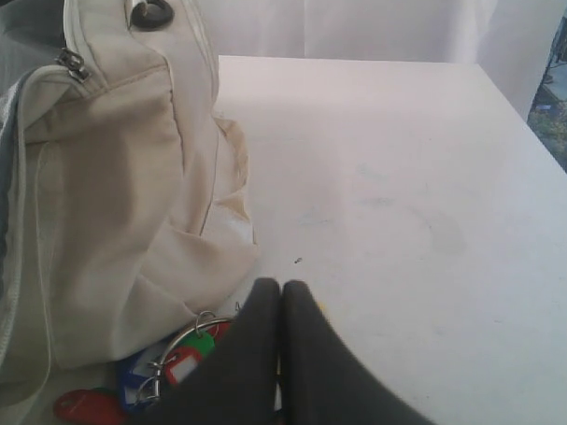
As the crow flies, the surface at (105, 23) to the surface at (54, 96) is 0.069 metres.
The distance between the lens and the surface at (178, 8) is 0.333 metres.
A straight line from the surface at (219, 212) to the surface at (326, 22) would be 0.503 metres long.
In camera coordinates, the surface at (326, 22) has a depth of 0.734 metres.
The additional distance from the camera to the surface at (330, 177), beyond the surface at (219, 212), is 0.107 metres.
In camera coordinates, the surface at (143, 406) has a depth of 0.263 metres.
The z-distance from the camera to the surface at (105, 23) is 0.283 metres.
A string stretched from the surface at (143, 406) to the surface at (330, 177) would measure 0.274 metres.
